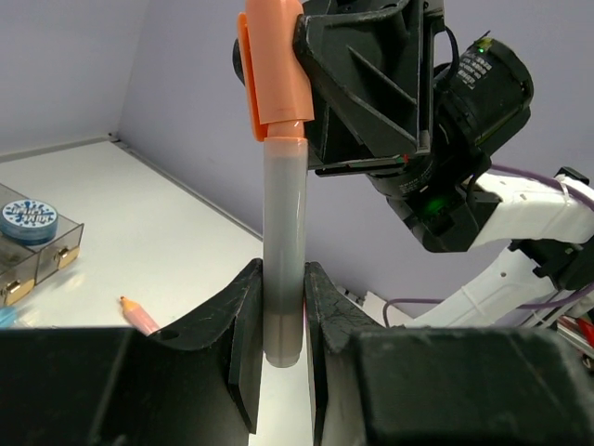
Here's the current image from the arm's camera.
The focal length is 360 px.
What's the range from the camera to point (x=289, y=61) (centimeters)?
11.1
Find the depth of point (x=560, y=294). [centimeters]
46.1
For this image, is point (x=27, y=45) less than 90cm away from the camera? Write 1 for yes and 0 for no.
1
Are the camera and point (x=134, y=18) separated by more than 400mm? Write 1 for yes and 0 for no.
1
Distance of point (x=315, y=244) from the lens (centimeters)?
84.2
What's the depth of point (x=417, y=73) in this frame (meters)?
0.170
